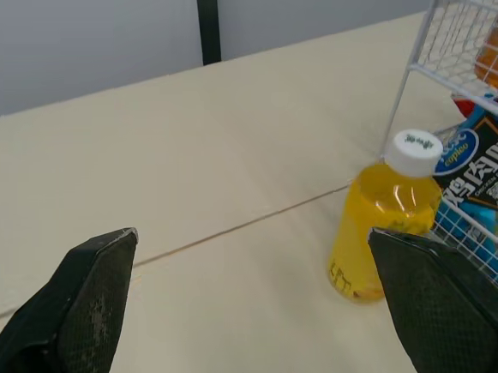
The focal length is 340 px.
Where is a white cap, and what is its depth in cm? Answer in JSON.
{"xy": [413, 153], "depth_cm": 19.9}
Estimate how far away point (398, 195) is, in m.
0.215
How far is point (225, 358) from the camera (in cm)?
27.3
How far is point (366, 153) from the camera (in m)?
0.435
